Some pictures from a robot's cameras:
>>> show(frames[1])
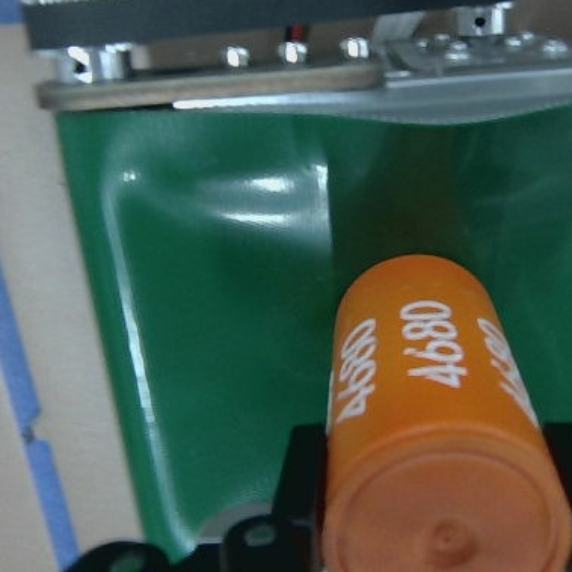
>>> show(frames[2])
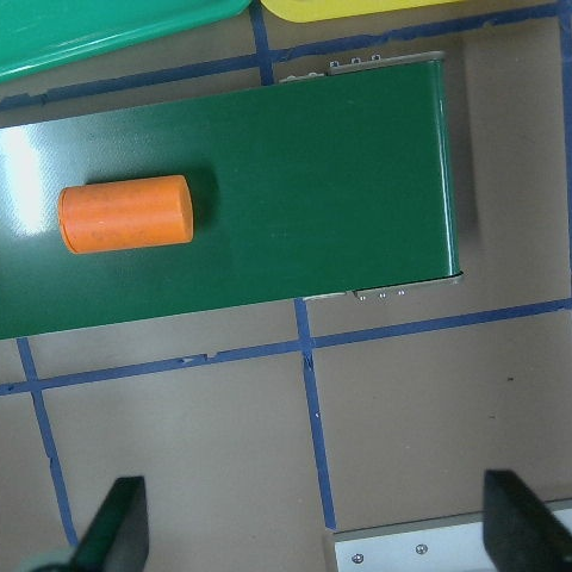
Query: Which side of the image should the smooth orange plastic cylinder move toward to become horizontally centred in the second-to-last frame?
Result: left
